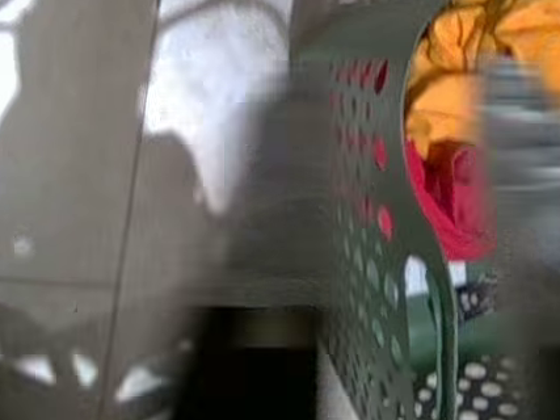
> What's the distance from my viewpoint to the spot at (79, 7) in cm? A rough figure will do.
66 centimetres, roughly.
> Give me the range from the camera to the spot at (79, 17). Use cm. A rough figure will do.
About 66 centimetres.
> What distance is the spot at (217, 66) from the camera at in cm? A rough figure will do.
That's 69 centimetres.
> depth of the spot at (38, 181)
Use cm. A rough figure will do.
It's roughly 68 centimetres from the lens.
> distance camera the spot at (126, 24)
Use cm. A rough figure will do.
It's about 67 centimetres away.
